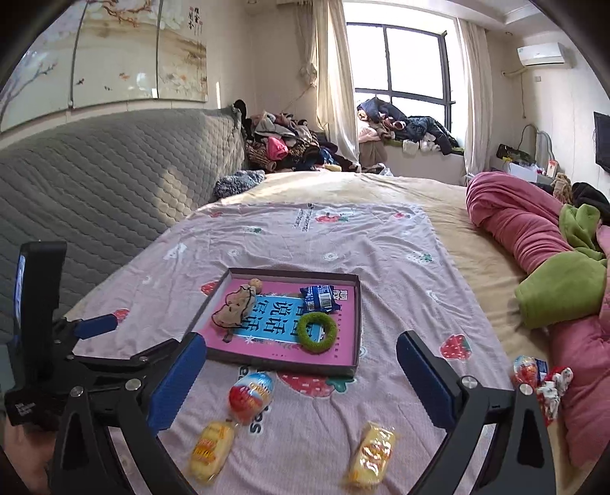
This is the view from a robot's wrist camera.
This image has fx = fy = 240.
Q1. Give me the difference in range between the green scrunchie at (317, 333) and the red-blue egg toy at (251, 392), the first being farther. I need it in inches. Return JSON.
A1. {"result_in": 5.6}

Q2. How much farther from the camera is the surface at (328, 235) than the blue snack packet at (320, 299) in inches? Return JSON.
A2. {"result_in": 10.0}

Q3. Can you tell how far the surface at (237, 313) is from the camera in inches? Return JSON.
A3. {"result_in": 15.8}

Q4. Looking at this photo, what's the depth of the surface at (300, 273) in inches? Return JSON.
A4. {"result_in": 20.4}

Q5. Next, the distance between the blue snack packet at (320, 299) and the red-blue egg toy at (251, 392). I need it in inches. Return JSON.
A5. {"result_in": 8.9}

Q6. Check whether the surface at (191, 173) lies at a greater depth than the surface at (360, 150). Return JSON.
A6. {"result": false}

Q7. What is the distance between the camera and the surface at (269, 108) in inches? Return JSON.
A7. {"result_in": 87.0}

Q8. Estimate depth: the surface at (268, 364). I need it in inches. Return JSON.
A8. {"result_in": 13.4}

